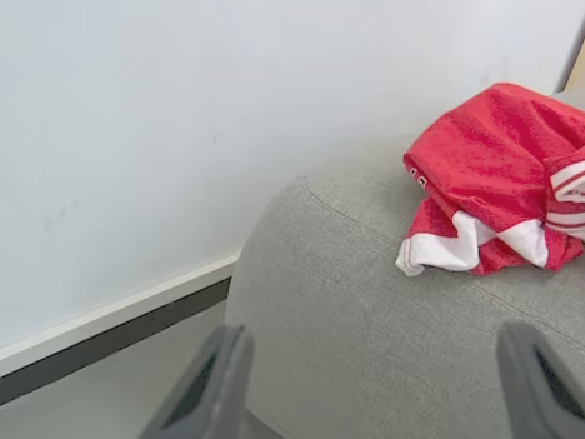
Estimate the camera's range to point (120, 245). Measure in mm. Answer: Depth: 720 mm.
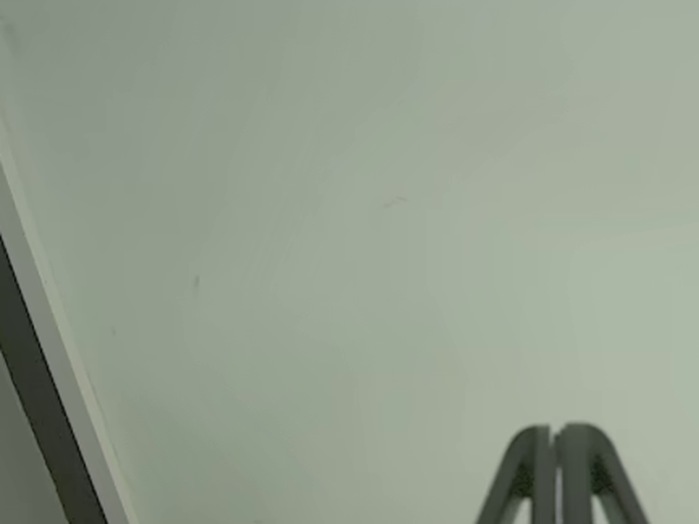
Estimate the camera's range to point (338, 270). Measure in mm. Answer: Depth: 699 mm.
